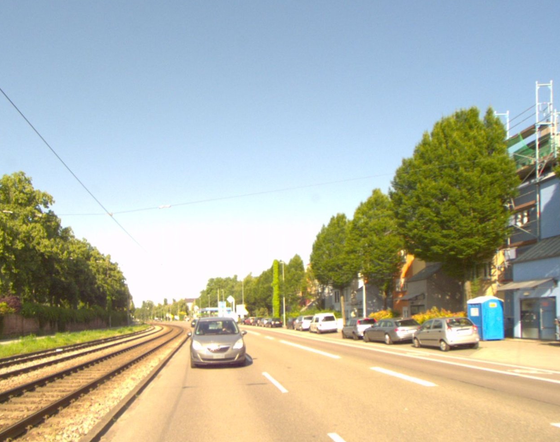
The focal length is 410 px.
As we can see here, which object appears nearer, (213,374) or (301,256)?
(213,374)

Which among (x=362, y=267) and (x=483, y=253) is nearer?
(x=483, y=253)

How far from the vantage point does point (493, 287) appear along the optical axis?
28.8m

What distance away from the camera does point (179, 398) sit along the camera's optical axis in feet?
25.5

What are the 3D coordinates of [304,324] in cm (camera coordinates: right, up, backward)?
(241, -1098, -4335)

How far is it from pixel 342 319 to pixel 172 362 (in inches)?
1283

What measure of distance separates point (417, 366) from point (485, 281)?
18.8 metres

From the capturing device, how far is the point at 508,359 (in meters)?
16.3

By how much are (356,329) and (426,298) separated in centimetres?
614

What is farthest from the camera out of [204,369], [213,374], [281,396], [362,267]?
[362,267]

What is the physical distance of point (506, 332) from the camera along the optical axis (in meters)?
27.1

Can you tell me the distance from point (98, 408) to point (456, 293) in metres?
29.4

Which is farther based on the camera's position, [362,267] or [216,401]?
[362,267]

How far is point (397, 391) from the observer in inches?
334

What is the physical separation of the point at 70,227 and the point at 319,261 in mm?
34383

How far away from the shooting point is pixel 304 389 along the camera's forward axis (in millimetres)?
8729

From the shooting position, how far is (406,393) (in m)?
8.29

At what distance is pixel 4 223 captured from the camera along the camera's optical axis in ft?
96.8

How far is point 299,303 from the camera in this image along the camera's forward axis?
229ft

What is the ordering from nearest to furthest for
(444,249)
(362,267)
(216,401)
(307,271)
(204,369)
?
1. (216,401)
2. (204,369)
3. (444,249)
4. (362,267)
5. (307,271)

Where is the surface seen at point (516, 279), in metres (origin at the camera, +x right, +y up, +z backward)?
(11.69, -3.25, -23.15)

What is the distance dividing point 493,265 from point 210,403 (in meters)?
26.1

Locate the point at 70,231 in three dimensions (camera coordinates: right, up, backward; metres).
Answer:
(-29.44, -1.04, -54.72)
